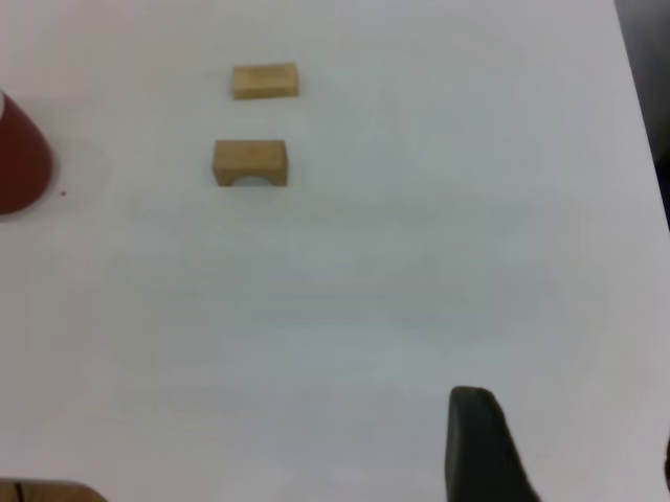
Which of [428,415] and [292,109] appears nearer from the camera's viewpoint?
[428,415]

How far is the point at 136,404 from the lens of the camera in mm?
484

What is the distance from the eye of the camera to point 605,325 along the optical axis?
500 mm

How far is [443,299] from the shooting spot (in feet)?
1.690

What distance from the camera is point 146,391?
19.22 inches

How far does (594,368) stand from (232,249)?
302 millimetres

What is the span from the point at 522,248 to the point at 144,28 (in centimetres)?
44.7

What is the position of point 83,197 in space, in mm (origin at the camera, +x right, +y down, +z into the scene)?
(-221, -54, 576)

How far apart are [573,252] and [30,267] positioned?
455mm

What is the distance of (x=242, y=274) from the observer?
533 millimetres

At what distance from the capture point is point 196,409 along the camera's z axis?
0.480 meters

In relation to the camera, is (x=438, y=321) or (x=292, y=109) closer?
(x=438, y=321)

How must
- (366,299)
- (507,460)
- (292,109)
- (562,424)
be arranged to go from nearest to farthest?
(507,460), (562,424), (366,299), (292,109)

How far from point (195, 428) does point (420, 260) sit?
222 mm

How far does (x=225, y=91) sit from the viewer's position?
629 mm

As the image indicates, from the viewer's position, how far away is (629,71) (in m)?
0.620

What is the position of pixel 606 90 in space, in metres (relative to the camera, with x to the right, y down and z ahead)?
(0.263, -0.158, 0.610)

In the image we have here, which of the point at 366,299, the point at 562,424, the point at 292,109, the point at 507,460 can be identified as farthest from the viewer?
the point at 292,109

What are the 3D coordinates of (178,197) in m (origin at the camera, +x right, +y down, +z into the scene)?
(-0.136, -0.054, 0.572)

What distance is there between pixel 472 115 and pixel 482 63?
6.7cm

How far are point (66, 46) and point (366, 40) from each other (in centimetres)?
31.1

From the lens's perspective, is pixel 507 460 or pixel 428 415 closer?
pixel 507 460

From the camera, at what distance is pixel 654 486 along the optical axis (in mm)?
443
